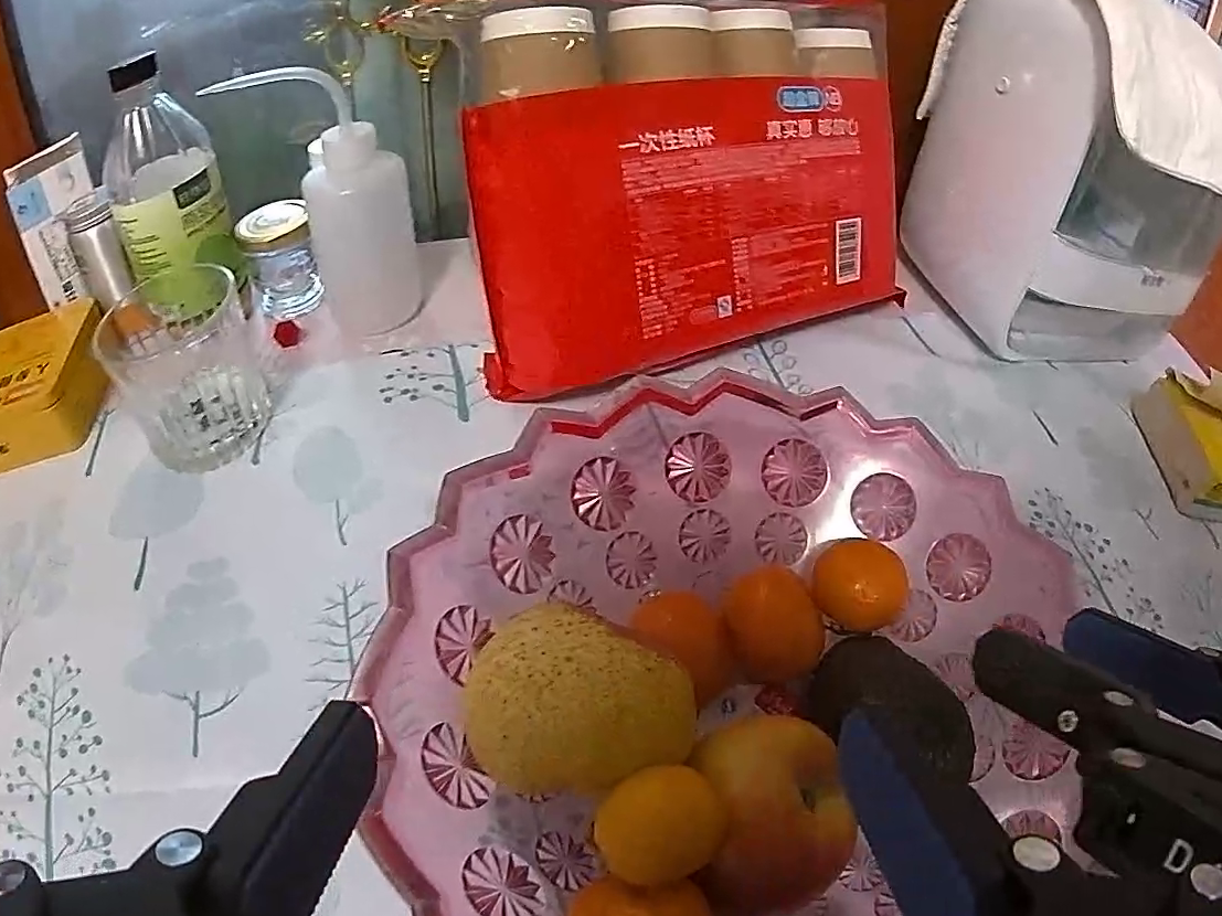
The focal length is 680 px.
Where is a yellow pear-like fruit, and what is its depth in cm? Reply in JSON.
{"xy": [570, 702], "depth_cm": 17.8}
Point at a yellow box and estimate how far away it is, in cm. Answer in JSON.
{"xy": [36, 369], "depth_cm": 30.6}
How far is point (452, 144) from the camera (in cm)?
43.6
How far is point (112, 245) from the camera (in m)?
0.327
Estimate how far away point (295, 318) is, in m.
0.402
